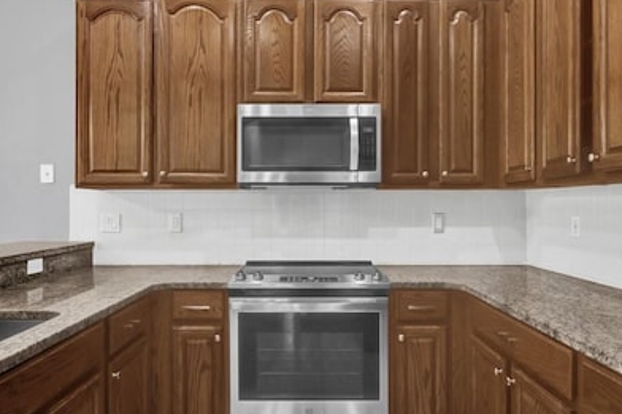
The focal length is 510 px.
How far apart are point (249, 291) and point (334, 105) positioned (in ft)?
3.43

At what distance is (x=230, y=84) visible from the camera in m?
2.72

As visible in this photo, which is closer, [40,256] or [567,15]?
[567,15]

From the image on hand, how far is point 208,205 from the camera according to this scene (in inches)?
121

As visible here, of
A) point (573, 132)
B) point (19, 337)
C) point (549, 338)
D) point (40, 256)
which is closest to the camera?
point (19, 337)

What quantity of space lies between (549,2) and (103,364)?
7.43ft

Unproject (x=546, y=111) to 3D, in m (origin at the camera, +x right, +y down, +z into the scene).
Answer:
(1.00, -0.40, 2.20)

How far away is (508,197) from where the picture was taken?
10.2 ft

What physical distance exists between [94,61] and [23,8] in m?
0.84

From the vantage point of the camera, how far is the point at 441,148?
2.78m

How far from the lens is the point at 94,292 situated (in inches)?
82.9

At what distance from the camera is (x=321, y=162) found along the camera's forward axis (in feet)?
8.76

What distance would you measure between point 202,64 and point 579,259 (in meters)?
2.14

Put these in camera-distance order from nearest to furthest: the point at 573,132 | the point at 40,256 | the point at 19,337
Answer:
1. the point at 19,337
2. the point at 573,132
3. the point at 40,256

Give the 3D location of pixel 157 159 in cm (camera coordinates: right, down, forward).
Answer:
(-82, -26, 273)

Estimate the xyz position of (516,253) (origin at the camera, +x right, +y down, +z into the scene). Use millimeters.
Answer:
(1234, 275, 3118)

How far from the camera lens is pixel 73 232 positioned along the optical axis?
3058mm

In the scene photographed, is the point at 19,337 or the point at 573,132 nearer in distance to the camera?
the point at 19,337

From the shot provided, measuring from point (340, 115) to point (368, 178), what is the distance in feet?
1.19

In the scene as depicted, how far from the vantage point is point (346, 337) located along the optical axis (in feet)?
8.07

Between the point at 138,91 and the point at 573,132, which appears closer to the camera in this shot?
the point at 573,132

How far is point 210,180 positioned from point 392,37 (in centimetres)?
124

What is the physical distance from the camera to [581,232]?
2491 millimetres
